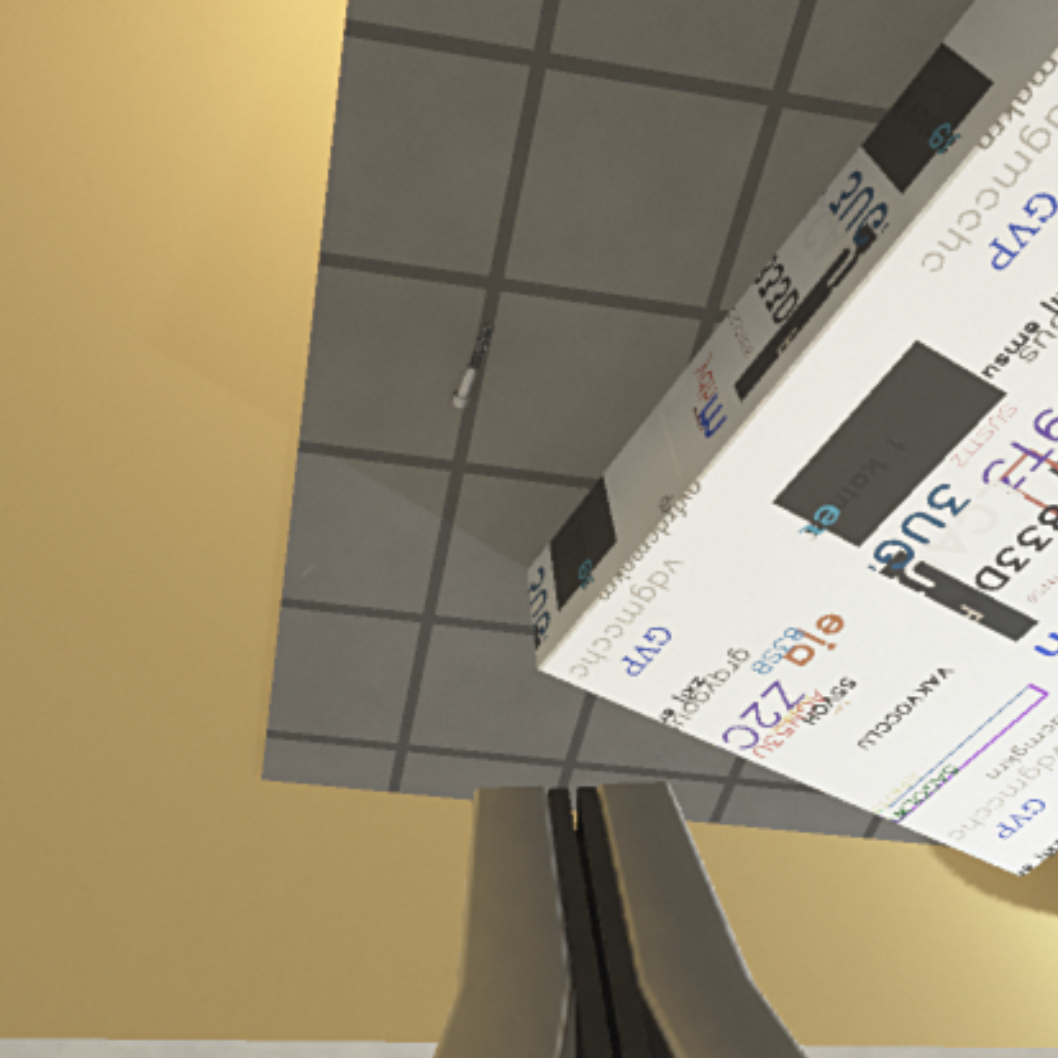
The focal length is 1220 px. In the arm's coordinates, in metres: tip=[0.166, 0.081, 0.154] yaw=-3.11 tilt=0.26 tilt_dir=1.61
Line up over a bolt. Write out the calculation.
Bolt: pixel (472, 367)
Going straight down, the gripper lands at: (491, 161)
Gap right in the picture ≈ -0.006 m
Gap up in the picture ≈ -0.053 m
Picture right, in the arm's axes = (cos(yaw), sin(yaw)) = (cos(-3.11), sin(-3.11)) = (-1.000, -0.032)
Picture up, in the arm's axes = (-sin(yaw), cos(yaw)) = (0.032, -1.000)
Move = gap right × picture right + gap up × picture up = -0.006 × (-1.000, -0.032) + (-0.053) × (0.032, -1.000) = (0.004, 0.053) m
Target = tip + move = (0.166, 0.081) + (0.004, 0.053) = (0.170, 0.134) m
Length of the move = √(0.004² + 0.053²) = 0.053 m
Lined up to begin with (within 0.02 m)? 0.053 ≥ 0.02, so no
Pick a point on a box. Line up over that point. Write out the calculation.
Box: pixel (979, 426)
Going straight down, the gripper lands at: (491, 161)
Gap right in the picture ≈ 0.109 m
Gap up in the picture ≈ -0.051 m
Picture right, in the arm's axes = (cos(yaw), sin(yaw)) = (cos(-3.11), sin(-3.11)) = (-1.000, -0.032)
Picture up, in the arm's axes = (-sin(yaw), cos(yaw)) = (0.032, -1.000)
Move = gap right × picture right + gap up × picture up = 0.109 × (-1.000, -0.032) + (-0.051) × (0.032, -1.000) = (-0.111, 0.048) m
Target = tip + move = (0.166, 0.081) + (-0.111, 0.048) = (0.055, 0.129) m
Length of the move = √((-0.111)² + 0.048²) = 0.121 m
Lined up to begin with (within 0.02 m)? 0.121 ≥ 0.02, so no
